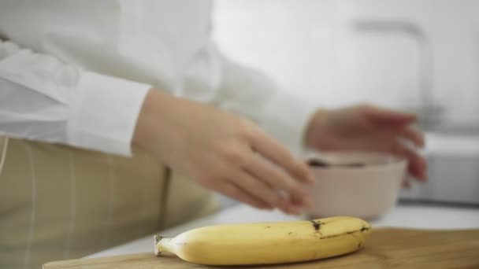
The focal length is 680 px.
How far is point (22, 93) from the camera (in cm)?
68.1
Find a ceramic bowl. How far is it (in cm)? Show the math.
Location: (355, 183)
Opposite edges: (310, 189), (403, 178)
Apparent size = √((403 − 310)² + (189 − 178)²) = 94 px
Actual size ≈ 11.2 cm
Distance = focal length × actual size ÷ apparent size = 680 × 11.2 ÷ 94 = 81.0 cm
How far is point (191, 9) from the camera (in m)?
0.857
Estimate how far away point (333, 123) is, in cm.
102.3
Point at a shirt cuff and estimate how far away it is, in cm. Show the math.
Location: (105, 112)
Opposite edges: (90, 148), (120, 79)
Apparent size = √((120 − 90)² + (148 − 79)²) = 75 px
Actual size ≈ 7.6 cm
Distance = focal length × actual size ÷ apparent size = 680 × 7.6 ÷ 75 = 68.9 cm
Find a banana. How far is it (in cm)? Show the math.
Location: (268, 241)
Opposite edges: (154, 248), (370, 232)
Apparent size = √((370 − 154)² + (248 − 232)²) = 217 px
Actual size ≈ 18.8 cm
Distance = focal length × actual size ÷ apparent size = 680 × 18.8 ÷ 217 = 58.9 cm
